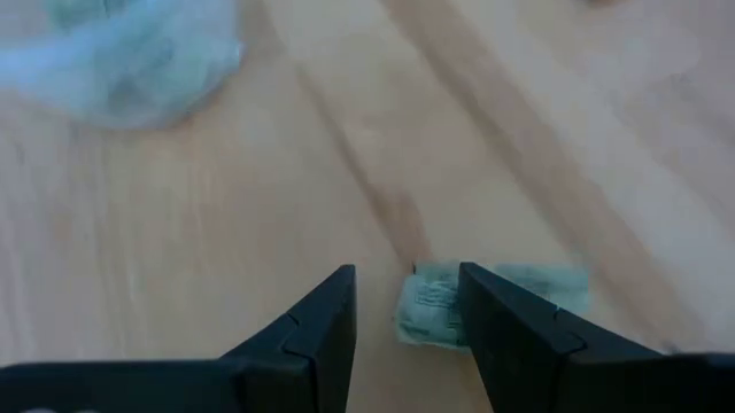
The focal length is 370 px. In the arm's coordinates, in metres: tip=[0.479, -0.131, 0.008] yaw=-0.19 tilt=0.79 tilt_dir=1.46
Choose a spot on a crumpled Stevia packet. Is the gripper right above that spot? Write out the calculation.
Crumpled Stevia packet: at (435, 309)
Spot straight below the gripper: (405, 277)
Gap right in the picture ≈ 0.008 m
Gap up in the picture ≈ -0.010 m
Picture right, in the arm's axes = (cos(yaw), sin(yaw)) = (cos(-0.19), sin(-0.19)) = (0.982, -0.189)
Picture up, in the arm's axes = (-sin(yaw), cos(yaw)) = (0.189, 0.982)
Move = gap right · picture right + gap up · picture up = 0.008 · (0.982, -0.189) + (-0.010) · (0.189, 0.982) = (0.006, -0.011) m
Goal = tip + move = (0.479, -0.131) + (0.006, -0.011) = (0.485, -0.142) m
Length of the move = √(0.006² + (-0.011)²) = 0.013 m
Lined up (within 0.02 m)? 0.013 < 0.02, so yes
